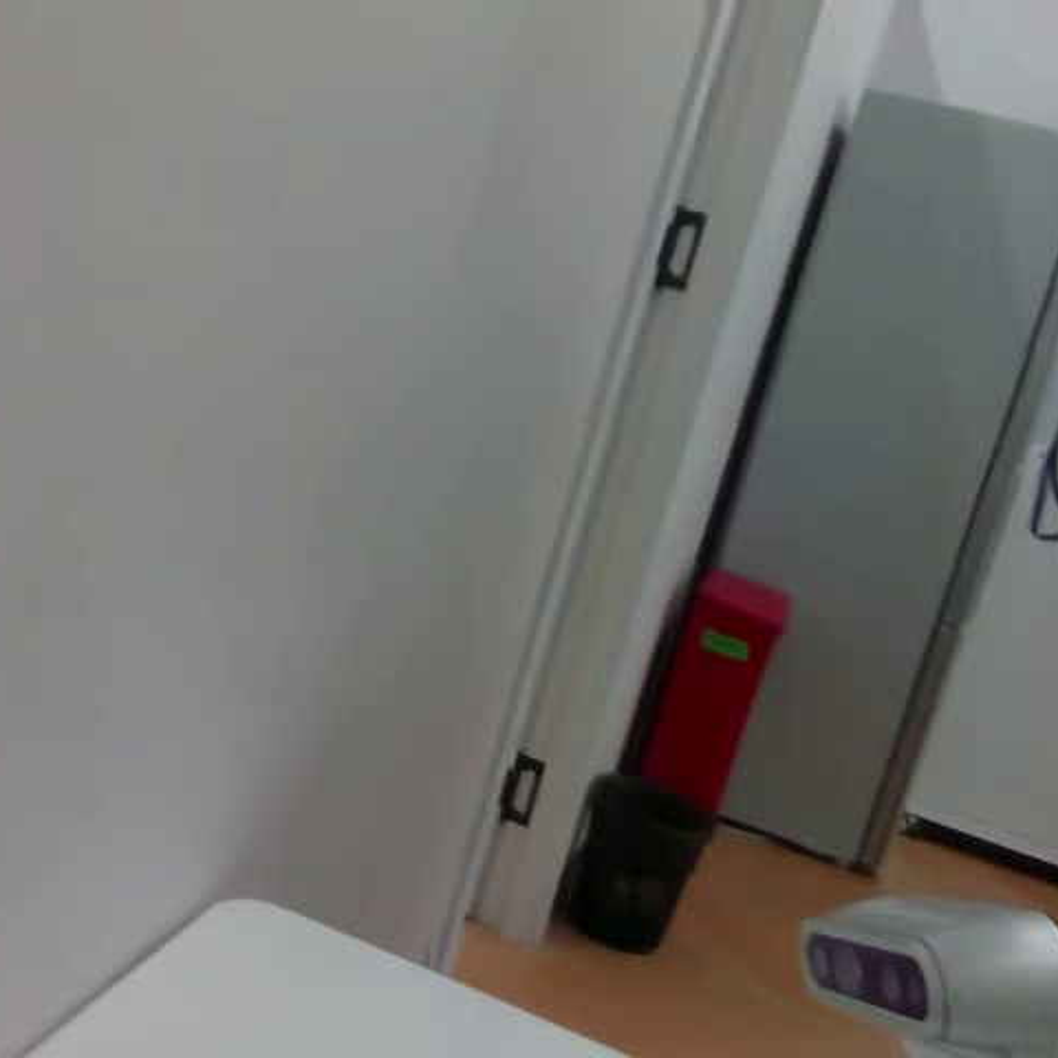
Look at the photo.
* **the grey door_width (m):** 0.50
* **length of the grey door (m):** 1.62
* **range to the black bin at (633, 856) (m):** 2.49
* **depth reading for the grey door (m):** 2.94
